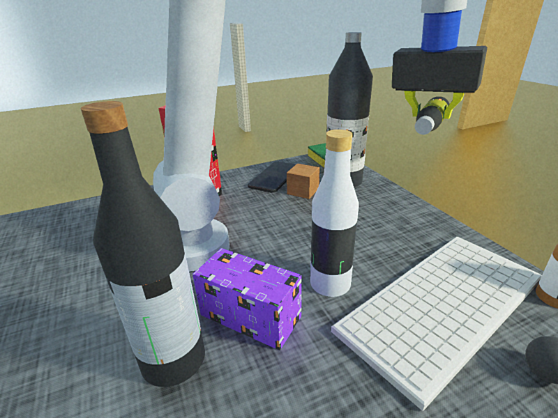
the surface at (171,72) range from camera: 447 millimeters
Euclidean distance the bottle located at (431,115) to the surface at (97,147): 557 millimeters
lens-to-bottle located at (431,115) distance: 628 millimeters
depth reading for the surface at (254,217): 696 millimeters
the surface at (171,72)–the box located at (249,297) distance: 297 millimeters
